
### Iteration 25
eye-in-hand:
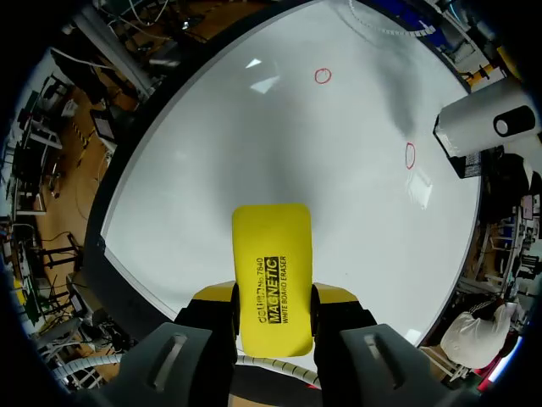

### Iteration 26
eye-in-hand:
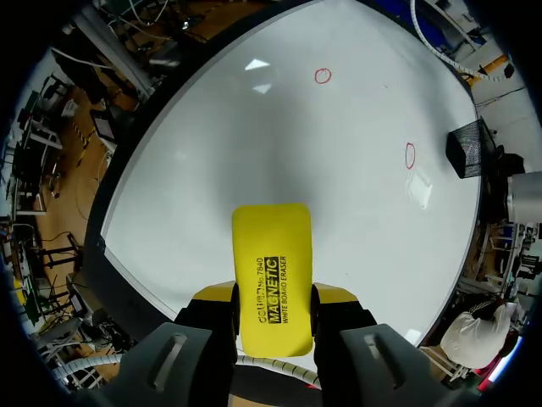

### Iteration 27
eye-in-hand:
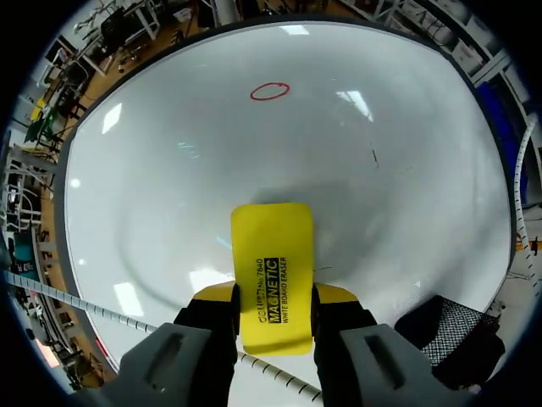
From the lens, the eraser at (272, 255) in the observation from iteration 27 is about 9 cm away.
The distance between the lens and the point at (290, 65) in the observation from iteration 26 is 19 cm.
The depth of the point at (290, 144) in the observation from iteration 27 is 14 cm.
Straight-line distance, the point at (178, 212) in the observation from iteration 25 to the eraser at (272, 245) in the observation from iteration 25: 13 cm.
